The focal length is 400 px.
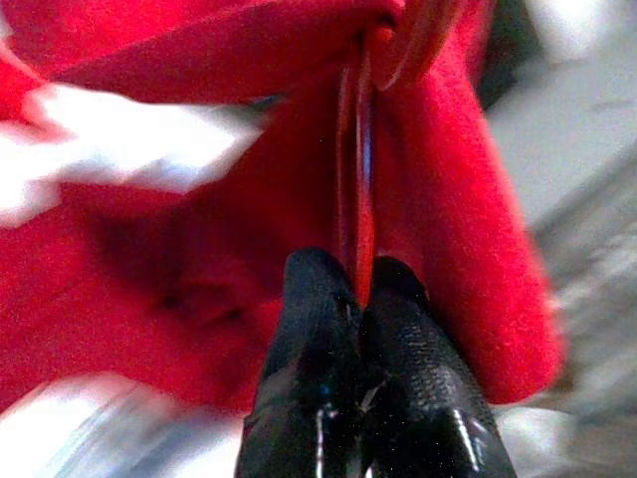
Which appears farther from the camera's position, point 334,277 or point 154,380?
point 154,380

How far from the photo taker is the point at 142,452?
17.8cm

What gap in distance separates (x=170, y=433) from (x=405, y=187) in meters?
0.18

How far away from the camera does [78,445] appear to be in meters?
0.17

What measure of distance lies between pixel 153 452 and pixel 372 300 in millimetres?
158

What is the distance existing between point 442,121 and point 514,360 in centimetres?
4.3

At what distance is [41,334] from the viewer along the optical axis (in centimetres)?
19.0

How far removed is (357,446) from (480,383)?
2.7 centimetres

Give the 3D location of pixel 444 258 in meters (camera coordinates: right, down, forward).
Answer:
(0.023, 0.004, 0.073)

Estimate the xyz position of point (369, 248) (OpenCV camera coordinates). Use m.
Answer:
(0.011, 0.002, 0.080)

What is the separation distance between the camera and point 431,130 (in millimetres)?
70

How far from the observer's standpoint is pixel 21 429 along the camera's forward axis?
0.16 metres

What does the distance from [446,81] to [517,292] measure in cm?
3.8

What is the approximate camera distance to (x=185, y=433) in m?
0.20

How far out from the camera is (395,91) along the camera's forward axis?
0.07m

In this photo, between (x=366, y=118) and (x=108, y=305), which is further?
(x=108, y=305)

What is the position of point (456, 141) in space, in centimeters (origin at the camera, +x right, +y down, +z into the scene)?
(2.5, -1.6, 7.0)

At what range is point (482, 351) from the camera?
2.76 inches

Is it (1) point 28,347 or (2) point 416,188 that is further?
(1) point 28,347

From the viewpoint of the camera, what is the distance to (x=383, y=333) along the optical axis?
0.07m
